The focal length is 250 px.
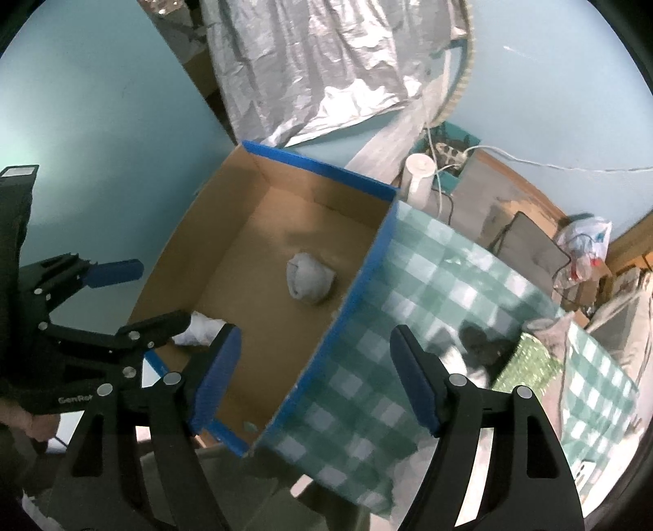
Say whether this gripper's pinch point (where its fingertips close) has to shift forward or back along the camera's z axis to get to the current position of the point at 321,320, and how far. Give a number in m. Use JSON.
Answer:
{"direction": "forward", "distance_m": 0.185}

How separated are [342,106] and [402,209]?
0.840 ft

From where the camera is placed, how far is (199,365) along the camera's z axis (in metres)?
0.079

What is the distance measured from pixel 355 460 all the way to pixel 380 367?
13.2cm

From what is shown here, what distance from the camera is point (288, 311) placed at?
1.077 feet

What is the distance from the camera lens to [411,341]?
9.5cm

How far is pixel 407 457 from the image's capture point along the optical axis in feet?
0.756

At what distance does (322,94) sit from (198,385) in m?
0.495

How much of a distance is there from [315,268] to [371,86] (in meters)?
0.382

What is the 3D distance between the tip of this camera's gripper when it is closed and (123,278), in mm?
167

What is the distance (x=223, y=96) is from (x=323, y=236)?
250mm

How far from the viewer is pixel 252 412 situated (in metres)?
0.274

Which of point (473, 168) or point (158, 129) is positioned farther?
point (473, 168)

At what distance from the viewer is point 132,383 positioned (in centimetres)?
8.3

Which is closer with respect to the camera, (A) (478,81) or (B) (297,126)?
(B) (297,126)

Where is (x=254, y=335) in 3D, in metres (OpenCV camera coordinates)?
(-0.085, 0.097, 0.327)

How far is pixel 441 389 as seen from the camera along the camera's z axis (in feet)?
0.224

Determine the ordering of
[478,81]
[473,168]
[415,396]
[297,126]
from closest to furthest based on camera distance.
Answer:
[415,396]
[297,126]
[478,81]
[473,168]

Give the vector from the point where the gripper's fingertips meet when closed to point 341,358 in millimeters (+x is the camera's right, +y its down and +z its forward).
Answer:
(30, 81, 167)

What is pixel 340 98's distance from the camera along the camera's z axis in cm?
41.3

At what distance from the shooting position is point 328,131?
0.432 meters

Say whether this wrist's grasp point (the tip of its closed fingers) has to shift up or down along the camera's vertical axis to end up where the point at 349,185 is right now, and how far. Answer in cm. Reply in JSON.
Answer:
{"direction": "up", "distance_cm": 12.3}

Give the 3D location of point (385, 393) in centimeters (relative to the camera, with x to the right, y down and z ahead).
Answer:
(8.5, 15.8, 27.0)

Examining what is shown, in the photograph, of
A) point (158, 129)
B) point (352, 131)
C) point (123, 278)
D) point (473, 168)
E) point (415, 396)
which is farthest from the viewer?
point (473, 168)

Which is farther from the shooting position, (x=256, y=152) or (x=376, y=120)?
(x=376, y=120)

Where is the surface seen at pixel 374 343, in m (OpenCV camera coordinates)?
(0.072, 0.098, 0.294)

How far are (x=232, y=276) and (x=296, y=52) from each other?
374 mm
